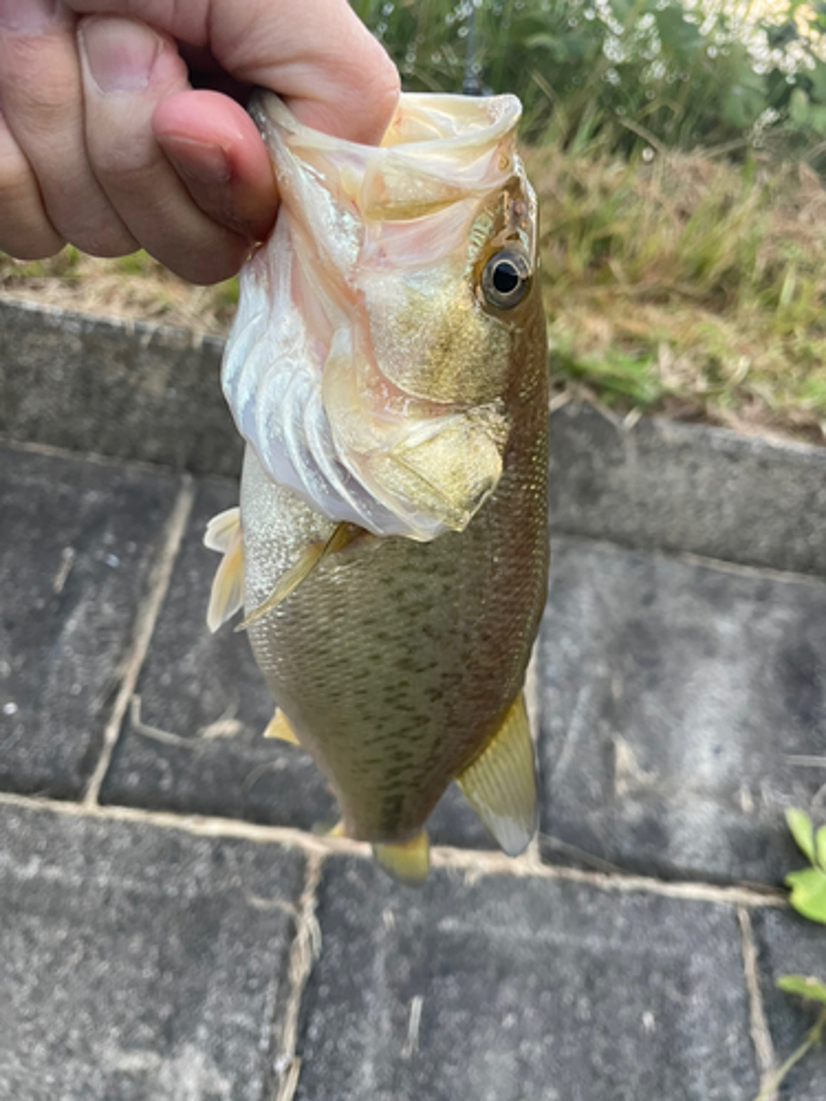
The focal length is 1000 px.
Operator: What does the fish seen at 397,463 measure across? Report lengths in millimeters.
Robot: 63 millimeters
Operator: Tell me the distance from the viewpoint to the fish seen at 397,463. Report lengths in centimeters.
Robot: 20.9 centimeters
